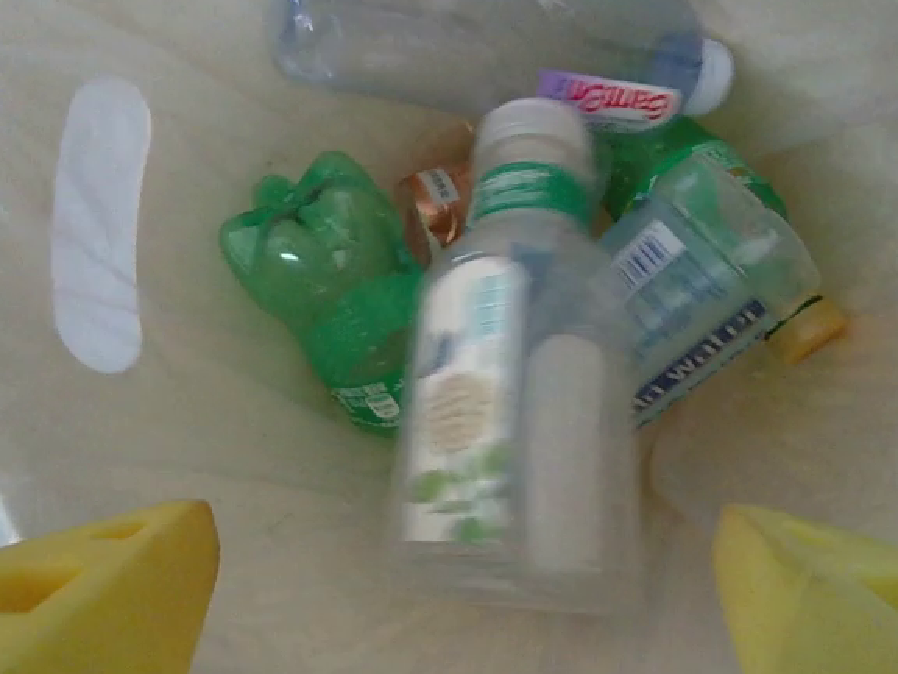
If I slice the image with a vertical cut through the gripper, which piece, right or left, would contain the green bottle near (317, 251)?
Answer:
left
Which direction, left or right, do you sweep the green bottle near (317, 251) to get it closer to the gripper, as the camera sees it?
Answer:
right
